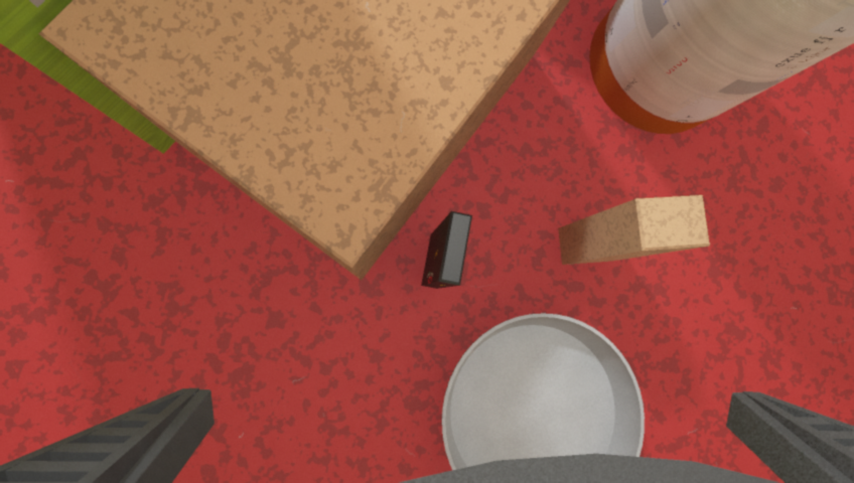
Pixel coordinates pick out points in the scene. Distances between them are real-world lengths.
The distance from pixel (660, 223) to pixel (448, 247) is 65 mm.
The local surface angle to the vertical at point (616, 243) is 0 degrees.
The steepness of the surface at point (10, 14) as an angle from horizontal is 90 degrees.
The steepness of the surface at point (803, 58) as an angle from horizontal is 90 degrees.
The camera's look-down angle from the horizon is 81 degrees.
